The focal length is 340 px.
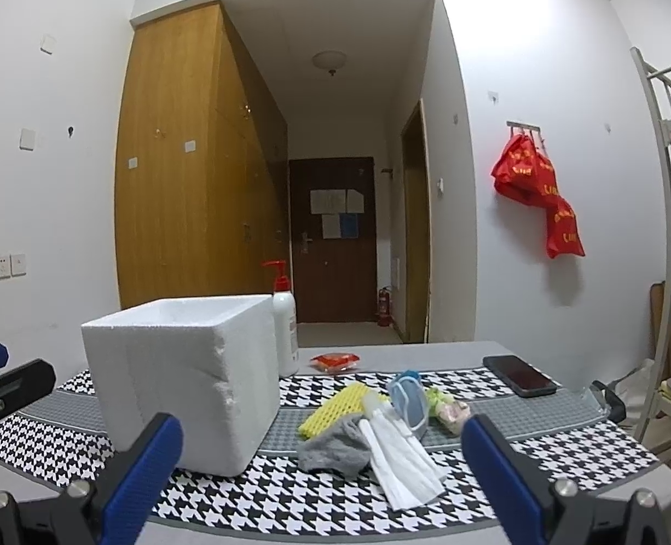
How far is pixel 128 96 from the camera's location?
59.35 inches

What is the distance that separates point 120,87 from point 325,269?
310.3cm

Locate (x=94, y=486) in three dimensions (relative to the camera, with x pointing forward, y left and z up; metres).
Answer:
(0.055, 0.061, -0.051)

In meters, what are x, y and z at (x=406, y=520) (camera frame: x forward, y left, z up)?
(0.221, -0.064, -0.204)

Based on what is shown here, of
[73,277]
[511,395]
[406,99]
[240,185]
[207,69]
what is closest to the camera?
[511,395]

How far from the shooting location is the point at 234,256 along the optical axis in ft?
6.59

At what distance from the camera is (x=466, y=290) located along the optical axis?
5.250 feet

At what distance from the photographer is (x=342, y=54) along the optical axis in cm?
234.5

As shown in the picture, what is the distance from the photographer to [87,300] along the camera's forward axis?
51.78 inches

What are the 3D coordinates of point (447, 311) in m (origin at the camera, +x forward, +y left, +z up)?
(1.881, -0.660, -0.213)

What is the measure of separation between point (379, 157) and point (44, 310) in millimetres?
3807

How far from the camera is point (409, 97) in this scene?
8.327ft

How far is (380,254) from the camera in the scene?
13.477ft

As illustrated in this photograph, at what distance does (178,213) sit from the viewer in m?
1.57

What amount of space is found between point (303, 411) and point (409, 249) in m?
2.69

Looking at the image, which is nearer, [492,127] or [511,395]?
[511,395]

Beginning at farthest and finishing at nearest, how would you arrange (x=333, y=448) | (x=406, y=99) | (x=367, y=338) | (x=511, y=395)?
(x=367, y=338)
(x=406, y=99)
(x=511, y=395)
(x=333, y=448)

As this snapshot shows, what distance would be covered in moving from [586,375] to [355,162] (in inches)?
134.15

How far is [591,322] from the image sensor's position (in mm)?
1439

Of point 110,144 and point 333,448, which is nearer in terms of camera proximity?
point 333,448

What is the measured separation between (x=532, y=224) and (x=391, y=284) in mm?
2732

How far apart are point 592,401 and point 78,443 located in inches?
77.19

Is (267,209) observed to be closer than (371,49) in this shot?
No
